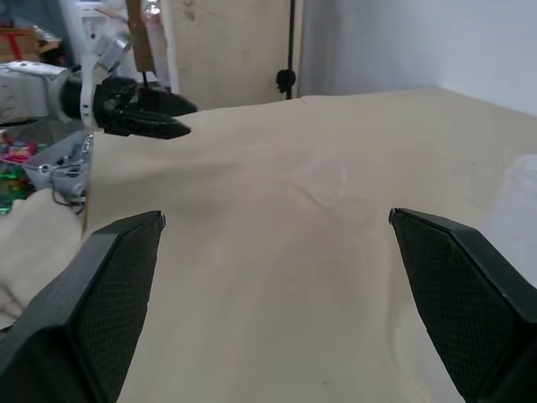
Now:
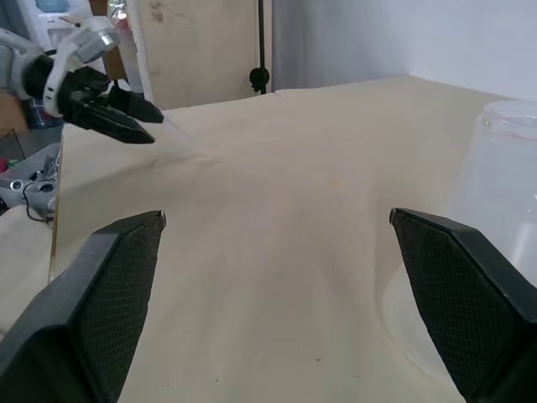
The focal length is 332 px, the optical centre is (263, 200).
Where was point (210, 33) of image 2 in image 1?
[240, 33]
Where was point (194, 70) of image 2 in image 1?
[222, 69]
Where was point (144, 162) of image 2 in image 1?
[168, 164]
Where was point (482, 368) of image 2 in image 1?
on the gripper
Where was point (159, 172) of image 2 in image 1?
[181, 176]
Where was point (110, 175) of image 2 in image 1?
[135, 176]
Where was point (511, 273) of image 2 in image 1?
on the gripper
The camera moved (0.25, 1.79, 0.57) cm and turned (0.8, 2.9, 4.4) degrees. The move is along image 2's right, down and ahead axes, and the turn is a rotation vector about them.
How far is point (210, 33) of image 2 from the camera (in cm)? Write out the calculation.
In image 1: (240, 33)
Lens distortion: small
Without the rotation = (240, 33) rotated by (-0.8, -2.9, -4.4) degrees = (211, 41)
Disparity in y = 41 - 33 = 8 px, too small to triangulate
Depth by eye: about 88.2 cm
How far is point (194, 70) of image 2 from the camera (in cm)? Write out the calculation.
In image 1: (222, 69)
Lens distortion: small
Without the rotation = (222, 69) rotated by (-0.8, -2.9, -4.4) degrees = (195, 77)
Disparity in y = 77 - 70 = 7 px, too small to triangulate
Depth by eye: about 91.6 cm
